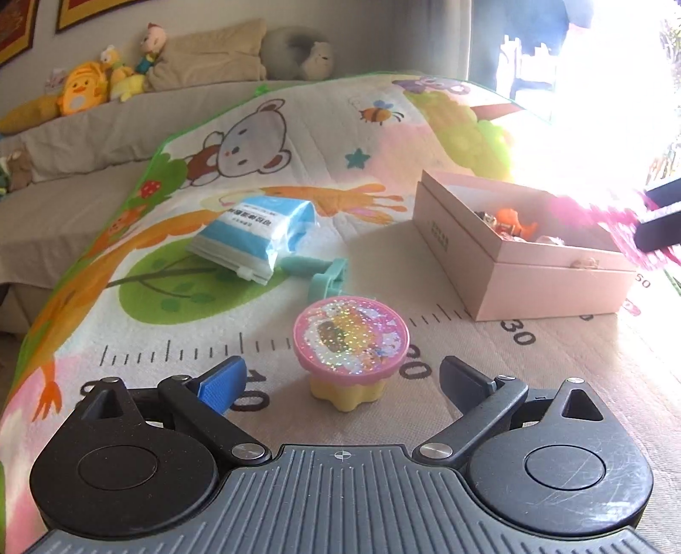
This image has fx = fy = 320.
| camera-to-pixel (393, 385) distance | 7.0 inches |
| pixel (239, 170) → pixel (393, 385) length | 22.5 inches |
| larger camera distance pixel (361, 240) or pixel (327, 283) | pixel (361, 240) |
